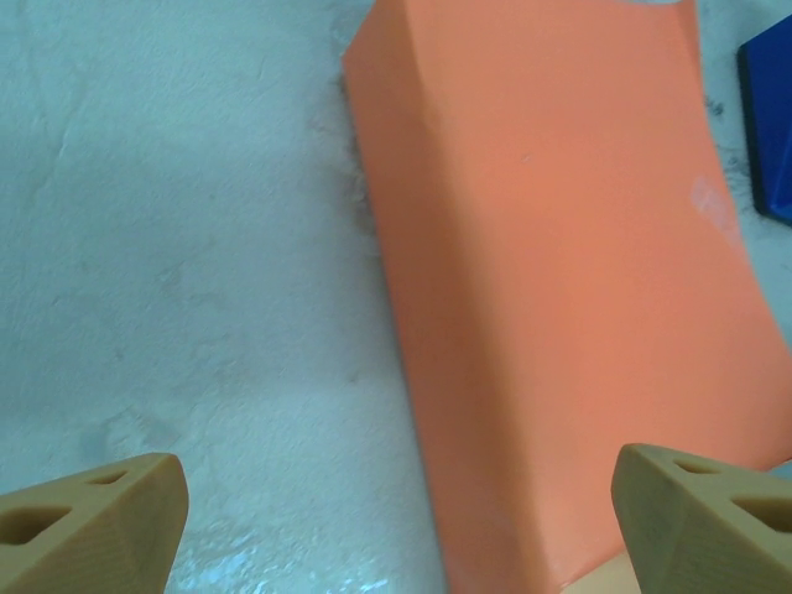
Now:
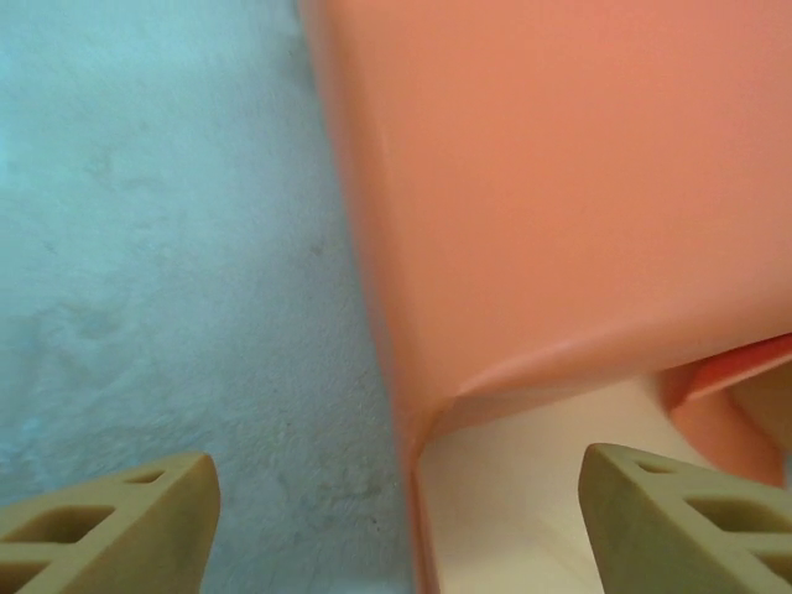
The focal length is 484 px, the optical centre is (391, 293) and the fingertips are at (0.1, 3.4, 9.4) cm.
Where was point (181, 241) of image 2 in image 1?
[240, 360]
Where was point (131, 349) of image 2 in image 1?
[193, 458]
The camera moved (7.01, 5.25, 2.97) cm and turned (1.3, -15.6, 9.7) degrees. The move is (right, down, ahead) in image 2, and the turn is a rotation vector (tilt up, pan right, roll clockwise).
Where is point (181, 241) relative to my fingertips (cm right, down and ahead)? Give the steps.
Match in image 1: (240, 360)
Lens distortion: small
Without the rotation = (240, 360) rotated by (-1.3, 15.6, -9.7) degrees = (389, 381)
Shift in x = 389 − 181 = 208 px
Pixels from centre = 389 − 391 = -2 px
Depth = (focal length × move right − pixels from centre × move ahead) ÷ shift = (484 × 7.01 − (-2) × 2.97) ÷ 208 = (3392.84 − (-5.94)) ÷ 208 = 3398.78 ÷ 208 = 16.3 cm
Right of the camera = (x − centre x) × depth ÷ focal length = (181 − 391) × 16.3 ÷ 484 = -7.1 cm
Down from the camera = (y − centre y) × depth ÷ focal length = (241 − 293) × 16.3 ÷ 484 = -1.8 cm
Offset = (right, down, depth) − fingertips = (-7.1, -1.8, 16.3) − (0.1, 3.4, 9.4) = (-7.2, -5.2, 6.9) cm
If I closed now, would that point be between the fingertips? no
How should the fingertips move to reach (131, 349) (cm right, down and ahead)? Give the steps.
Match in image 1: (193, 458)
Lens distortion: small
Without the rotation = (193, 458) rotated by (-1.3, 15.6, -9.7) degrees = (362, 478)
Shift in x = 362 − 131 = 231 px
Pixels from centre = 362 − 391 = -29 px
Depth = (focal length × move right − pixels from centre × move ahead) ÷ shift = (484 × 7.01 − (-29) × 2.97) ÷ 231 = (3392.84 − (-86.13)) ÷ 231 = 3478.97 ÷ 231 = 15.1 cm
Right of the camera = (x − centre x) × depth ÷ focal length = (131 − 391) × 15.1 ÷ 484 = -8.1 cm
Down from the camera = (y − centre y) × depth ÷ focal length = (349 − 293) × 15.1 ÷ 484 = 1.7 cm
Offset = (right, down, depth) − fingertips = (-8.1, 1.7, 15.1) − (0.1, 3.4, 9.4) = (-8.2, -1.7, 5.7) cm
If I closed now, would that point be between the fingertips? no
